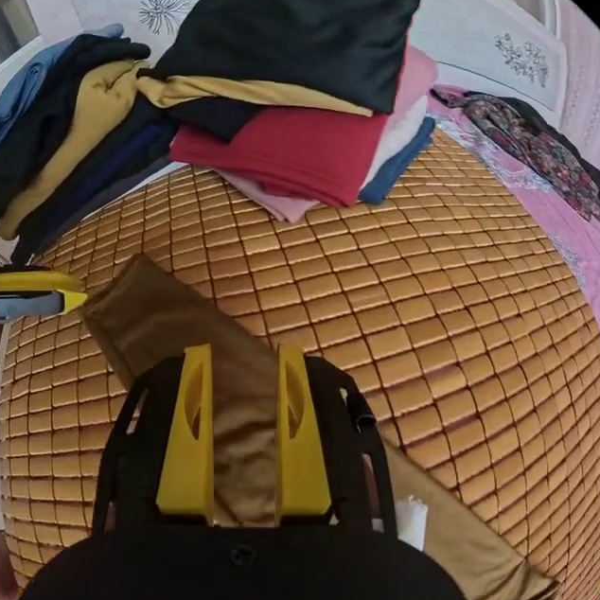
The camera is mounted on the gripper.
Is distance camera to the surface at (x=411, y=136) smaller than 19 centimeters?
No.
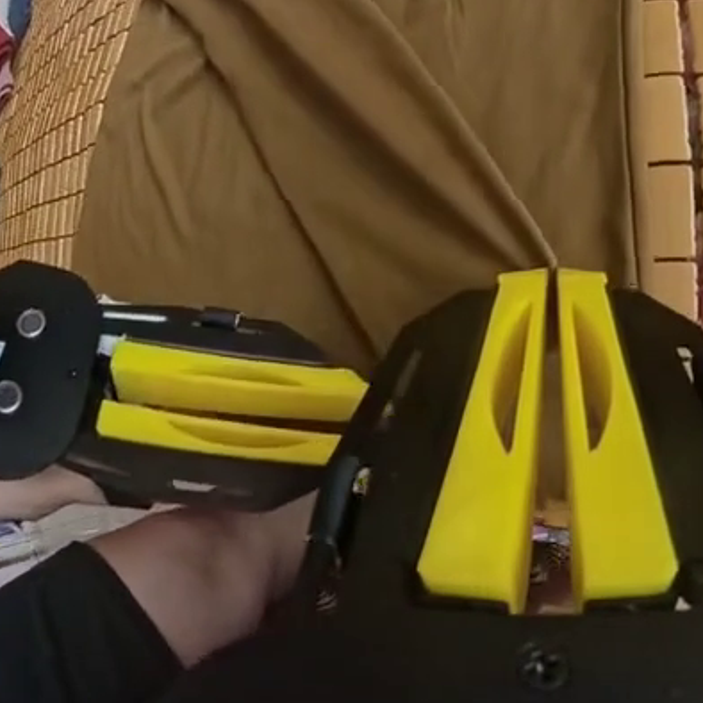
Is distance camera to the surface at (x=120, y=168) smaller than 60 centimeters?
Yes.
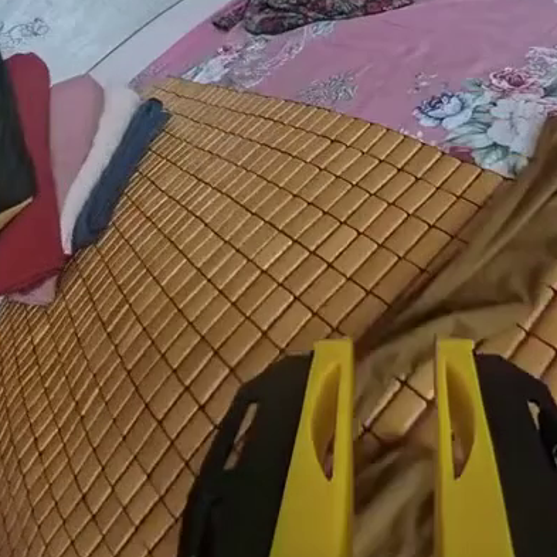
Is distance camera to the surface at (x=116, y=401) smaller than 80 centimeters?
Yes.
